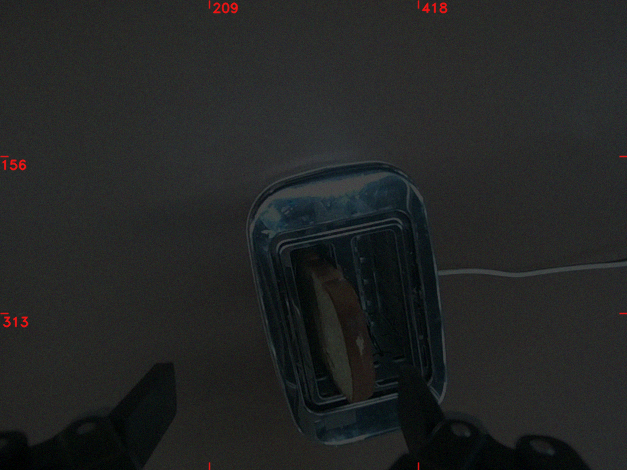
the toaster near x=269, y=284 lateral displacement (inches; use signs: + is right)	-1.0
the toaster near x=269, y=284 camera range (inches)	12.4
